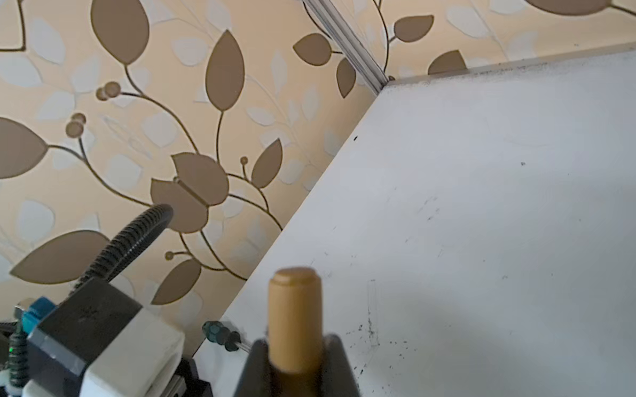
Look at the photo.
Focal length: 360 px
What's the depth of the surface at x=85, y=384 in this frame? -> 12.4 centimetres
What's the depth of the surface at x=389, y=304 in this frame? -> 46.7 centimetres
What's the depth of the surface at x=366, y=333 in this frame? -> 46.6 centimetres
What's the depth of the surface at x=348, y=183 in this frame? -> 68.6 centimetres
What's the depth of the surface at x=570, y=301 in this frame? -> 34.2 centimetres
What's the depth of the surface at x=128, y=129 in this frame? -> 63.7 centimetres
